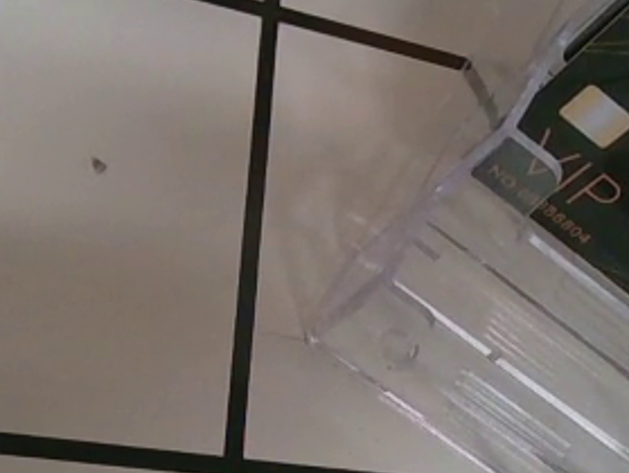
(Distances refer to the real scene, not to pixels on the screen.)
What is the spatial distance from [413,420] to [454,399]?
0.036 feet

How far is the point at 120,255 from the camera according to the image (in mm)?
173

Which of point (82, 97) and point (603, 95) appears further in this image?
point (82, 97)

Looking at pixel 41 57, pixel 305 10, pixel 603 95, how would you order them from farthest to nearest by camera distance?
pixel 305 10 → pixel 41 57 → pixel 603 95

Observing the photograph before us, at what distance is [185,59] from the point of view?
0.192m

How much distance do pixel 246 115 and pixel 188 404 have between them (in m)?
0.063

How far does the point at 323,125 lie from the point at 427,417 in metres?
0.067

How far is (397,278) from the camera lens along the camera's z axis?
19.4 cm

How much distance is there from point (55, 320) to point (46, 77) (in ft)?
0.162

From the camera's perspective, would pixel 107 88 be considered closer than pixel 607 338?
Yes

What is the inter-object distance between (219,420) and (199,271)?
0.030 metres

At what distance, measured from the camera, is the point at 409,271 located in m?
0.196

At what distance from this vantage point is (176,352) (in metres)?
0.171

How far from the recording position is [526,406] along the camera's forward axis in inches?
7.71

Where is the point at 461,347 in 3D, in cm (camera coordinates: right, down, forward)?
(3.2, 2.5, 19.4)

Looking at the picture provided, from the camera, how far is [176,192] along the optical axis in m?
0.182

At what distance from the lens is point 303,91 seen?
20.0 centimetres

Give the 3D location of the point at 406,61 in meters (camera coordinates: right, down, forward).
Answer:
(0.021, -0.040, 0.213)

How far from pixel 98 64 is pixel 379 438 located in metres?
0.095

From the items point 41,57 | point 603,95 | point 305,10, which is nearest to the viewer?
point 603,95

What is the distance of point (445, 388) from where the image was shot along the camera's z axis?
0.623ft

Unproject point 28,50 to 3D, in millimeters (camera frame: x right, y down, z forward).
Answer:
(-57, -36, 179)
